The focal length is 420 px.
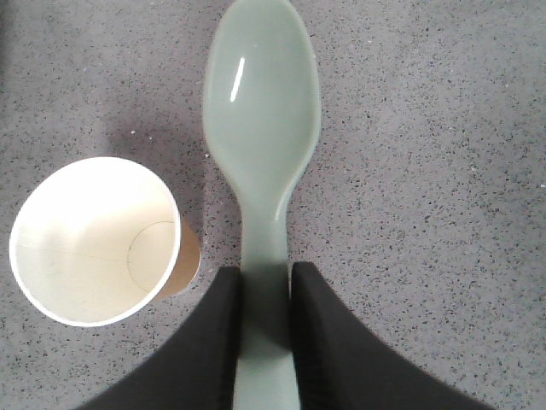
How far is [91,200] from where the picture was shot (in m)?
0.267

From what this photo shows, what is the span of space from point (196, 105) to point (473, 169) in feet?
0.804

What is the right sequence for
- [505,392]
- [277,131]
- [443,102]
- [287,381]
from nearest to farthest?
1. [287,381]
2. [277,131]
3. [505,392]
4. [443,102]

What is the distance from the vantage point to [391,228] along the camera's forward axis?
1.122 feet

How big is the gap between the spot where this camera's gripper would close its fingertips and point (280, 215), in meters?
0.023

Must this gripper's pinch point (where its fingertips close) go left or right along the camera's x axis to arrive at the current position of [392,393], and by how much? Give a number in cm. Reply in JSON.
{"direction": "right", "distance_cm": 1.8}

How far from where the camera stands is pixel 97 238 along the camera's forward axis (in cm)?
29.6

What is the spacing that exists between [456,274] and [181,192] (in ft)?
0.762

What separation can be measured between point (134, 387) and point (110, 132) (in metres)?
0.349

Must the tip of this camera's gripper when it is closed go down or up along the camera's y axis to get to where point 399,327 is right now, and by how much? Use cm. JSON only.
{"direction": "down", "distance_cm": 7.7}

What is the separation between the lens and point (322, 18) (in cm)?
40.0

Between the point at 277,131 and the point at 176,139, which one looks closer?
the point at 277,131

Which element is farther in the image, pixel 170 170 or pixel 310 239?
pixel 170 170

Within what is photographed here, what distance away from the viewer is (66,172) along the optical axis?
234mm

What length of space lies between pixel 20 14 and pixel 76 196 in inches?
10.95

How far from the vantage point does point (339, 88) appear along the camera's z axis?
37.9 cm

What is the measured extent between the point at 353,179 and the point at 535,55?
19.9cm

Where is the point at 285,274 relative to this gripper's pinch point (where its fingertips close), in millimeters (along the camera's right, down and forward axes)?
(6, -6, -3)

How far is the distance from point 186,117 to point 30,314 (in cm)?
20.8

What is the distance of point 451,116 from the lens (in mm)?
365

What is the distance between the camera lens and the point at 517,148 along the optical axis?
0.354m

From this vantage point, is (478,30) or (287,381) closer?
(287,381)

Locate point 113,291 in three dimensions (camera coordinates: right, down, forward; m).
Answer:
(-0.101, 0.071, 0.285)

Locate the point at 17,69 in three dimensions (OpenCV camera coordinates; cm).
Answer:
(-23.6, -11.2, 40.6)

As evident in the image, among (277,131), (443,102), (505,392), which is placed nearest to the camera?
(277,131)

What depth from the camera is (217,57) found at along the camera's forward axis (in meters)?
0.149

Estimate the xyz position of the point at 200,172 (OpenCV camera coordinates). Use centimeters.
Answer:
(-5.6, -1.2, 36.7)
